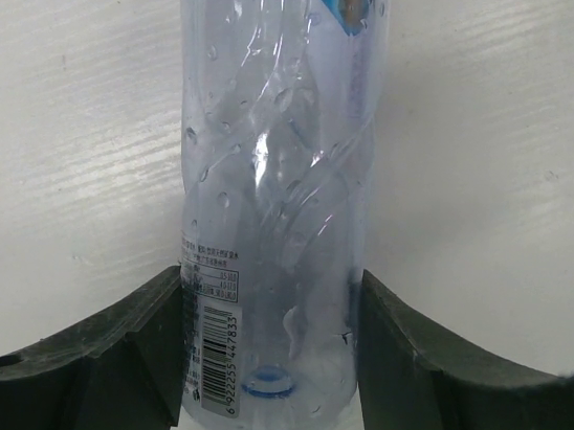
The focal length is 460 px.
From this vantage point, how far off is the point at [449, 45]? Answer: 6.2 in
From this vantage point, how far off is the point at [203, 327]? Answer: 4.9 in
From this vantage point, how far off is the point at [281, 126]? Answer: 4.6 in
From this vantage point, how far off is the point at [78, 421]? Answer: 2.6 in
